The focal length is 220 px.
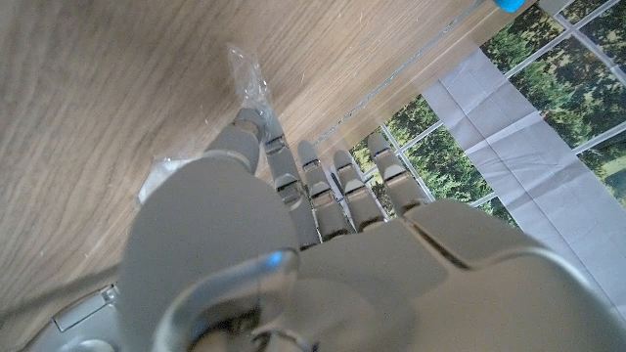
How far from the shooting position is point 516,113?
0.48m

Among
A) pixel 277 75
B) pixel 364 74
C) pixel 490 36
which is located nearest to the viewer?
pixel 277 75

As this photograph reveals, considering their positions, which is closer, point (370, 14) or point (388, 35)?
point (370, 14)

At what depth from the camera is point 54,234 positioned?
0.19 m

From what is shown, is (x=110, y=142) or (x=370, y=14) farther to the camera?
(x=370, y=14)

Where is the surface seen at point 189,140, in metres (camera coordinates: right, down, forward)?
(-0.103, -0.033, 0.190)

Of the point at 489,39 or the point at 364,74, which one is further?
the point at 489,39

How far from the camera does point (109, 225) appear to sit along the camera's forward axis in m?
0.23

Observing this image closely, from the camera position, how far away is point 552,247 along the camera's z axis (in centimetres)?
46.9

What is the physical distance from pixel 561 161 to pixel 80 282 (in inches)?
34.79

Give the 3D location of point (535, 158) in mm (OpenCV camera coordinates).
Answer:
(494, -45, 473)

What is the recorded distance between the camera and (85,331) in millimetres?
285

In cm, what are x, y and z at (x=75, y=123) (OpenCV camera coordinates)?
(-13.0, -3.0, 12.2)

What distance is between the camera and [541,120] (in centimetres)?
46.8

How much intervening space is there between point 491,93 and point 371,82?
1.259ft

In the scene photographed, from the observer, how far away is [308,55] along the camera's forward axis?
0.614 feet

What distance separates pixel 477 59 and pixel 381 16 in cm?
47.1

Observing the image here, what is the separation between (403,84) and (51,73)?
452 mm

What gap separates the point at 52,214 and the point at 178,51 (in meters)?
0.16

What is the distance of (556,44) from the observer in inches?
17.90

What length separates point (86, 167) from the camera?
0.15 meters

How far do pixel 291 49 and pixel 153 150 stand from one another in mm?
133

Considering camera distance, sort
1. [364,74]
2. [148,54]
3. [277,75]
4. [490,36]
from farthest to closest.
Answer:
[490,36] > [364,74] > [277,75] > [148,54]
